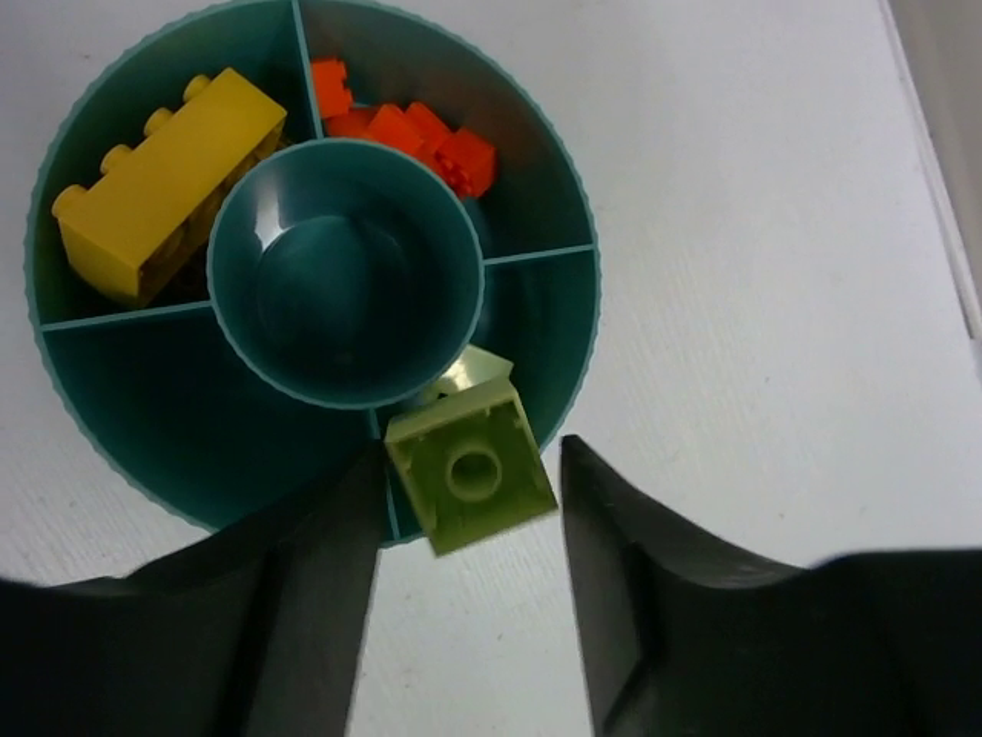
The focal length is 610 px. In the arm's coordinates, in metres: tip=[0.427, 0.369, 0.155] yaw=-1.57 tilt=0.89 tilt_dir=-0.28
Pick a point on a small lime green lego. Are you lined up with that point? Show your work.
Small lime green lego: at (462, 452)
Going straight down, the gripper lands at: (472, 451)
Error right in the image ≈ -0.006 m
Error up in the image ≈ 0.002 m
Image right, in the arm's axes = (cos(yaw), sin(yaw)) = (cos(-1.57), sin(-1.57)) = (0.001, -1.000)
Image up, in the arm's axes = (-sin(yaw), cos(yaw)) = (1.000, 0.001)
Move = error right · image right + error up · image up = -0.006 · (0.001, -1.000) + 0.002 · (1.000, 0.001) = (0.002, 0.006) m
New position = tip + move = (0.427, 0.369) + (0.002, 0.006) = (0.429, 0.375) m
Distance to move = √(0.002² + 0.006²) = 0.006 m
Lined up (within 0.02 m)? 0.006 < 0.02, so yes
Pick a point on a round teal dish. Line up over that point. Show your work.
Round teal dish: at (200, 429)
Going straight down, the gripper lands at: (472, 451)
Error right in the image ≈ -0.071 m
Error up in the image ≈ 0.000 m
Image right, in the arm's axes = (cos(yaw), sin(yaw)) = (cos(-1.57), sin(-1.57)) = (0.001, -1.000)
Image up, in the arm's axes = (-sin(yaw), cos(yaw)) = (1.000, 0.001)
Move = error right · image right + error up · image up = -0.071 · (0.001, -1.000) + 0.000 · (1.000, 0.001) = (0.000, 0.071) m
New position = tip + move = (0.427, 0.369) + (0.000, 0.071) = (0.427, 0.440) m
Distance to move = √(0.000² + 0.071²) = 0.071 m
Lined up before the move (within 0.02 m)? 0.071 ≥ 0.02, so no
